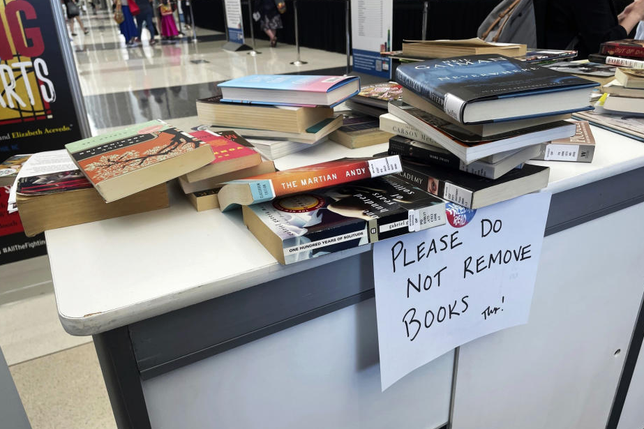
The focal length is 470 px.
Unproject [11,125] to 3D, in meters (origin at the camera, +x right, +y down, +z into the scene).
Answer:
(-1.18, -0.34, 1.81)

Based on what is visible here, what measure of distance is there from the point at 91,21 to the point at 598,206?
17601 mm

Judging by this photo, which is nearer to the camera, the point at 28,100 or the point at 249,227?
the point at 249,227

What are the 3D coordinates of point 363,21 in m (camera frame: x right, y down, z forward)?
(0.24, -1.10, 2.70)

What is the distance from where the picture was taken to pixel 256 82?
95 centimetres

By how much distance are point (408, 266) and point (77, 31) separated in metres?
13.7

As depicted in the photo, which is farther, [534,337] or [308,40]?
[308,40]

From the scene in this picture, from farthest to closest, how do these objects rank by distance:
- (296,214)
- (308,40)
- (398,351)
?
(308,40) → (398,351) → (296,214)

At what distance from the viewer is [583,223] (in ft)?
3.01

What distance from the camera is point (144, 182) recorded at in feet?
2.11

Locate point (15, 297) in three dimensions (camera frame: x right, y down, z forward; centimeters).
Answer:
(-126, 34, 195)

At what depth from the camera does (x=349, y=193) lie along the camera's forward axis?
2.17 ft

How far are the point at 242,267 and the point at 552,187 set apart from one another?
0.53 metres

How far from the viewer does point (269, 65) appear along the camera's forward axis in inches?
246

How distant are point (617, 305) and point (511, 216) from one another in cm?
53

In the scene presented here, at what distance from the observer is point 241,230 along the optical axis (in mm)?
659

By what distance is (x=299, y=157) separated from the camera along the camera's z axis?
92 centimetres

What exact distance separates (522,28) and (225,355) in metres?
1.83

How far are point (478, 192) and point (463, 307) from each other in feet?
0.73

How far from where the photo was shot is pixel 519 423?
1.04m

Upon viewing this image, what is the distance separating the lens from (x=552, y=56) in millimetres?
1243

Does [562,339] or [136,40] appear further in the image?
[136,40]

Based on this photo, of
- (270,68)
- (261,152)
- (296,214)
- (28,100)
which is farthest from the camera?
(270,68)
